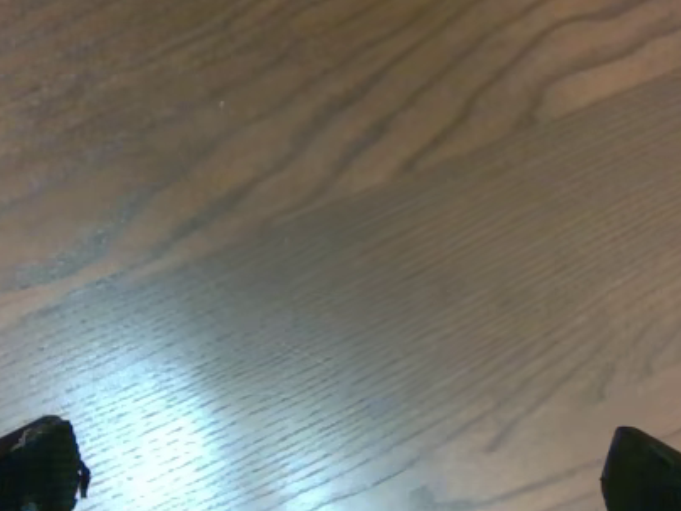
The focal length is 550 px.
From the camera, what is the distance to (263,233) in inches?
10.40

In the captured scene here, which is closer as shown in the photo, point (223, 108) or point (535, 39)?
point (223, 108)

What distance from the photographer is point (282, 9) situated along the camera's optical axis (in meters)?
0.243

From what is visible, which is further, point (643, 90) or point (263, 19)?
point (643, 90)

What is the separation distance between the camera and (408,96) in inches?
10.47

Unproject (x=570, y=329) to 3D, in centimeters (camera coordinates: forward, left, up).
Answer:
(32.0, -13.5, -4.4)

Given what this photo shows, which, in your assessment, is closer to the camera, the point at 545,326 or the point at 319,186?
the point at 319,186

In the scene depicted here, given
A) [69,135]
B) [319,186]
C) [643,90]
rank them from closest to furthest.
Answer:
[69,135]
[319,186]
[643,90]

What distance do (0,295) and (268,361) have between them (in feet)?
0.418

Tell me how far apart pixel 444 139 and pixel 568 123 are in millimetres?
71

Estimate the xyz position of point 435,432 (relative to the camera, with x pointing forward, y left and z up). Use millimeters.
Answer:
(315, -55, -103)

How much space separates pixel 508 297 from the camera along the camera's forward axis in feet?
1.002

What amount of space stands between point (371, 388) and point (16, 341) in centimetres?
17.7

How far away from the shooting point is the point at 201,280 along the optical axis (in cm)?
26.2

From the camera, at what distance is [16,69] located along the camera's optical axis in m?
0.224

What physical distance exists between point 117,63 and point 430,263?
0.578ft

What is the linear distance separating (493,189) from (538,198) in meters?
0.028

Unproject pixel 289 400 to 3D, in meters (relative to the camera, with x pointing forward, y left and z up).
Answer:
(0.288, 0.027, -0.077)

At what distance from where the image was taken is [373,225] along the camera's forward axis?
27.7cm

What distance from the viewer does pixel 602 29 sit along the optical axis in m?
0.282

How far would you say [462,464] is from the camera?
0.324 meters

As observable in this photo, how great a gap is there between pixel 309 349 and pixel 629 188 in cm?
20.0

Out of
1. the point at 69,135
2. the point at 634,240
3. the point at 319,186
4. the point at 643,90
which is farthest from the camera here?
the point at 634,240
